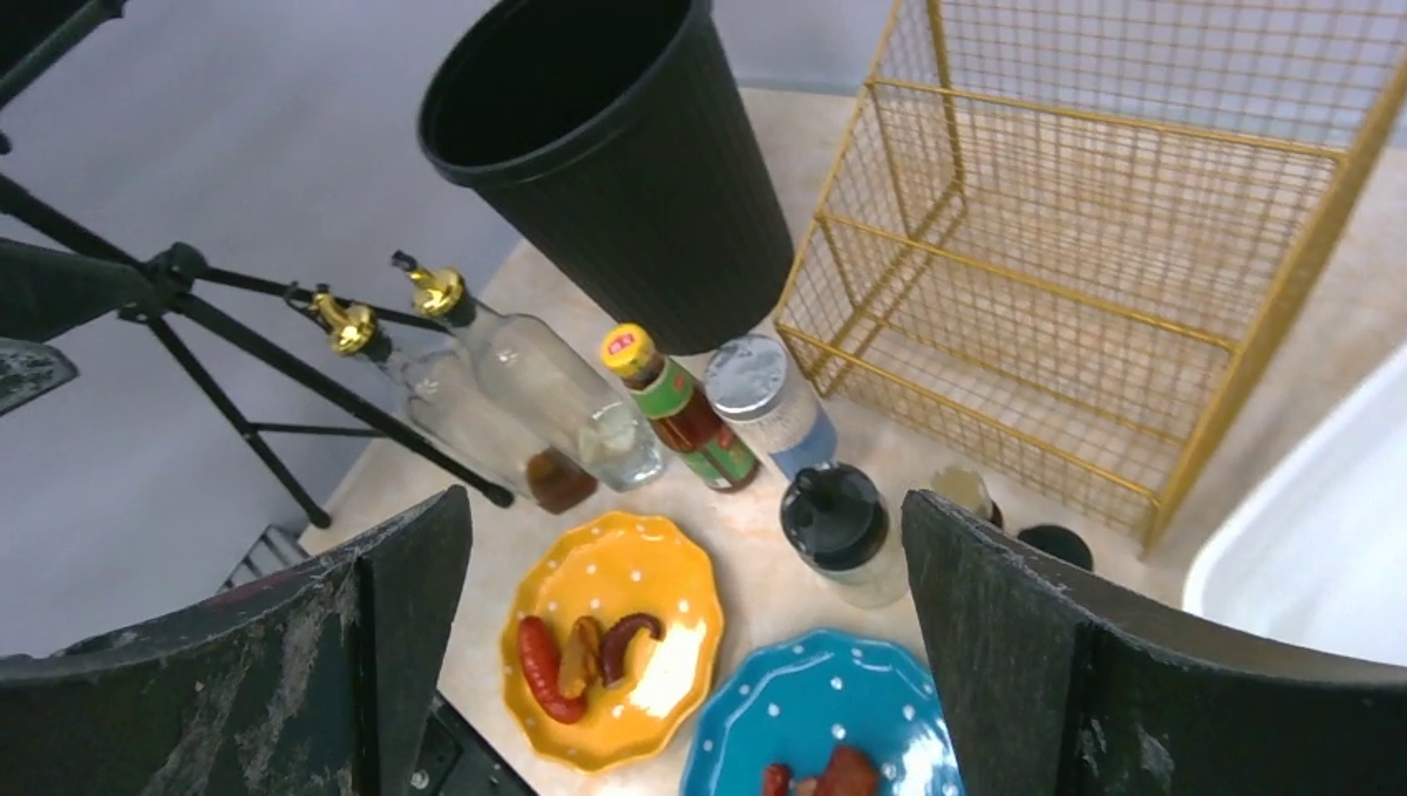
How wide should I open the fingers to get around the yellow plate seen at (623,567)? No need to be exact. Roughly 0.19 m.
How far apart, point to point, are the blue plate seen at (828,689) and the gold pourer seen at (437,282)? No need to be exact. The distance is about 0.36 m.
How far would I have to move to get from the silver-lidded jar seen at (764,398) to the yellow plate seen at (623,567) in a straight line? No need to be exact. About 0.23 m.
